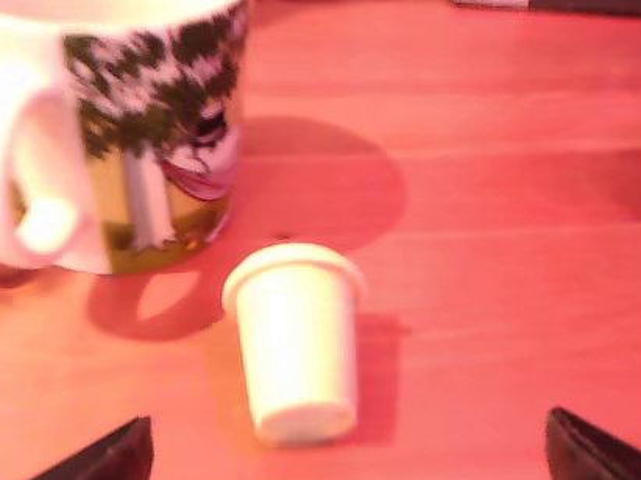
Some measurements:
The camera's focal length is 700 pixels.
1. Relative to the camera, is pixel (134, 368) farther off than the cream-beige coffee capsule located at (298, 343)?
Yep
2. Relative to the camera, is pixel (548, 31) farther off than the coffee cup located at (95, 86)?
Yep
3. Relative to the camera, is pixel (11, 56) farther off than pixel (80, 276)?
Nope
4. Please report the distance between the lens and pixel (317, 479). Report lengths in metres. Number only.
0.164
